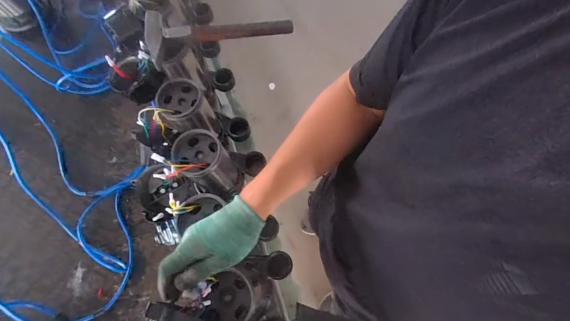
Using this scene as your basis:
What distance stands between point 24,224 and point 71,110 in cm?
30.7

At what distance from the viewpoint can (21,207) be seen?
2.292ft

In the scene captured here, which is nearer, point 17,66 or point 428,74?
point 428,74

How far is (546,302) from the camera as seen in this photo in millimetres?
165

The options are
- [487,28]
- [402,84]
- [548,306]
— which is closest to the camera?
[548,306]

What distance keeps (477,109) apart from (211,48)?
0.737m

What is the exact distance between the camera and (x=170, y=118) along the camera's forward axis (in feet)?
1.803

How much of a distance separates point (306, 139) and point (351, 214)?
0.119 metres

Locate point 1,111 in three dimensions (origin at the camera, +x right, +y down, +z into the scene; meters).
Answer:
(-0.781, -0.133, 0.772)

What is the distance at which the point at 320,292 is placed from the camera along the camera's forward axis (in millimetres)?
1292

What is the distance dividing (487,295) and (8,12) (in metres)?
1.301

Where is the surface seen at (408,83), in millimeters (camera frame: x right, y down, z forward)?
(116, -72, 262)

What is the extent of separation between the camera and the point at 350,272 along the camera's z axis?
0.401m

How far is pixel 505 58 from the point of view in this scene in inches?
7.17

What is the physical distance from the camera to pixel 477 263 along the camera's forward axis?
202 millimetres

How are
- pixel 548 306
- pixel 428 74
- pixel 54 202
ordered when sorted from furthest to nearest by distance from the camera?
pixel 54 202
pixel 428 74
pixel 548 306

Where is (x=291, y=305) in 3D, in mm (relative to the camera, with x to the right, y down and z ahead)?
(28, 675, 1307)

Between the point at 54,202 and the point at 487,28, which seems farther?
the point at 54,202

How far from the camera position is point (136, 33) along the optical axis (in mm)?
656

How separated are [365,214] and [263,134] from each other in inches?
52.69

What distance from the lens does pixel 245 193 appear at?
1.284 ft

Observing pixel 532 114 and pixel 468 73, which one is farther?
pixel 468 73
